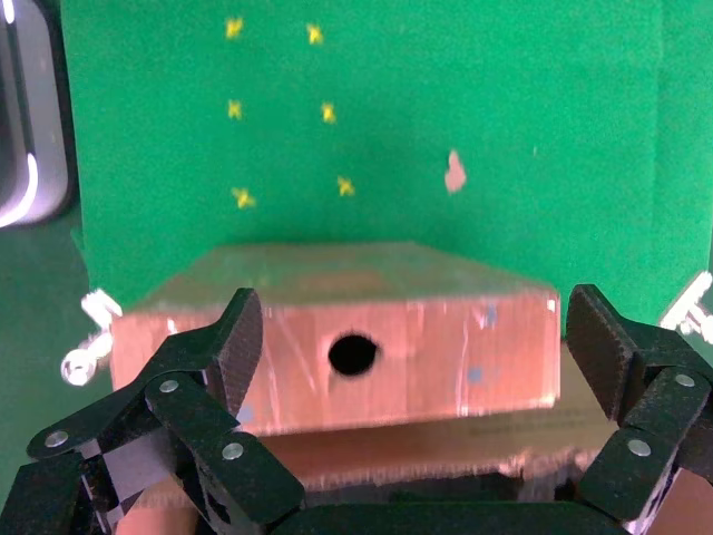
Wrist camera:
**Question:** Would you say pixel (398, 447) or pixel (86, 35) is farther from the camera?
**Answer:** pixel (86, 35)

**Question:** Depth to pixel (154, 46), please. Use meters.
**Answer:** 0.374 m

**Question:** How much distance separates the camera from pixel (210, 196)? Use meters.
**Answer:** 0.394 m

